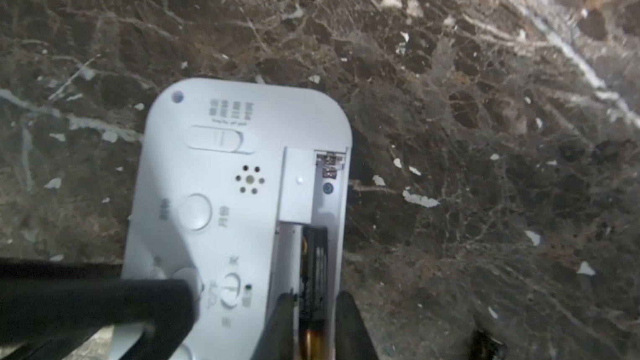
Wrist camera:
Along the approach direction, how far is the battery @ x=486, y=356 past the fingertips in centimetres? 1.2
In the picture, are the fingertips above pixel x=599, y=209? no
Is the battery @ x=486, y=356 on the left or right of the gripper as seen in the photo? right
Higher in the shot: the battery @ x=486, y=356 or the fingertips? the fingertips
